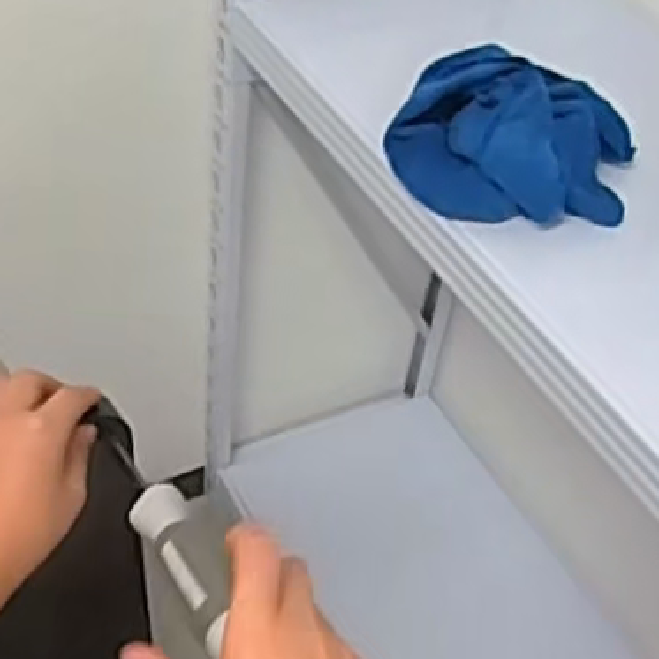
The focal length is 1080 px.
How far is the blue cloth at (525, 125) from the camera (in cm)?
90.6
